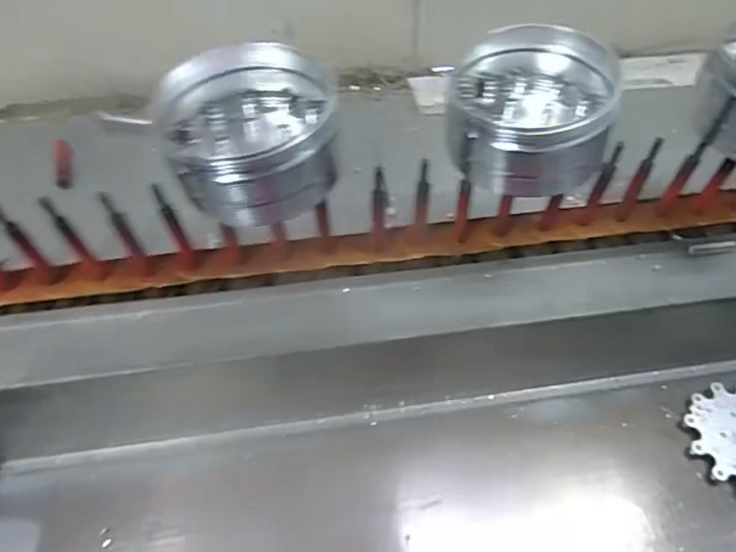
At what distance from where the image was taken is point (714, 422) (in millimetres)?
716

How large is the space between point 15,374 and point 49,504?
0.640 ft

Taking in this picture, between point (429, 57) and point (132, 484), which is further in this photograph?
point (429, 57)

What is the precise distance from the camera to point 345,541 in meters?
0.68

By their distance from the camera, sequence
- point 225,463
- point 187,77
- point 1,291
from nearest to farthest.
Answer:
point 187,77 → point 1,291 → point 225,463

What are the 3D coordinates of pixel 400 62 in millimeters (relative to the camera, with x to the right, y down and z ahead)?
(56, -360, 918)

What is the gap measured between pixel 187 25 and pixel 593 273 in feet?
2.17

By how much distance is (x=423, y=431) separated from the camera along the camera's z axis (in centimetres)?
72.9

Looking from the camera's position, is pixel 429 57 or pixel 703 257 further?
pixel 429 57

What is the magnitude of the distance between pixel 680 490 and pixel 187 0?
94.4cm

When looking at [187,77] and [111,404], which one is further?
[111,404]

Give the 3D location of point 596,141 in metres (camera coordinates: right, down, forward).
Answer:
(0.221, -0.130, 0.517)

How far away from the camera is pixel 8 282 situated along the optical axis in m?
0.65

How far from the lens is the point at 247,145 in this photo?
0.54 metres

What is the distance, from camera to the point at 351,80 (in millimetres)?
902

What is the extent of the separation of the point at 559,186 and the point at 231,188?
1.061ft

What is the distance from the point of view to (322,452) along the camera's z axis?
0.73 m

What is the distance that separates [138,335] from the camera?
668 mm

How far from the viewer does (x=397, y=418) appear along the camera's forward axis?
2.437ft

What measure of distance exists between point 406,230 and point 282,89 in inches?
8.62

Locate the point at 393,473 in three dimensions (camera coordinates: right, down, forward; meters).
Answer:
(0.034, 0.254, 0.708)

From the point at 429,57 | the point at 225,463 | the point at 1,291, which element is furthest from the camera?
the point at 429,57

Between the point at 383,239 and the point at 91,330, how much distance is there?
34.7 centimetres
